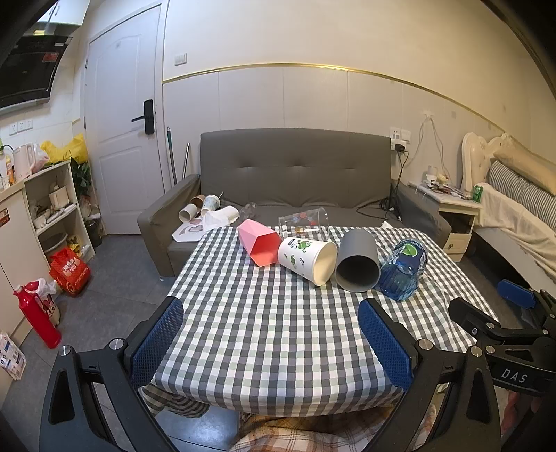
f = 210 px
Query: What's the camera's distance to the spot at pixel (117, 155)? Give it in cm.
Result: 126.0
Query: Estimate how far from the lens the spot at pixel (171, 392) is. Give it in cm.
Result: 18.5
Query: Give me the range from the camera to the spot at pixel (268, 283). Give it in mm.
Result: 340
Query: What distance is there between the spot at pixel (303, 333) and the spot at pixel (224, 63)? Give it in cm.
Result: 142.5
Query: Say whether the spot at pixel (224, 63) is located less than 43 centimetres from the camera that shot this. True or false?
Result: False.
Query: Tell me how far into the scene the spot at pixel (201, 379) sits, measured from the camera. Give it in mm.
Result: 190
